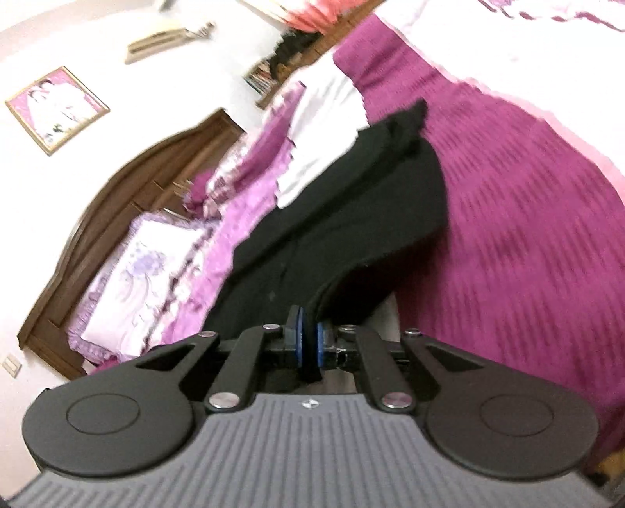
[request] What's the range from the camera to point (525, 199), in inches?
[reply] 6.8 inches
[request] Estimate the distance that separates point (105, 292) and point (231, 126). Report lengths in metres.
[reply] 1.659 metres
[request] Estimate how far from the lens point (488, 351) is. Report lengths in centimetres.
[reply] 14.3 centimetres
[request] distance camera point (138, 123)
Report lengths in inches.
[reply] 65.7 inches
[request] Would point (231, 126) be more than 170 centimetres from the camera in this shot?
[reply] yes
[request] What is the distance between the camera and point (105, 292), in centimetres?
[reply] 105.5 centimetres
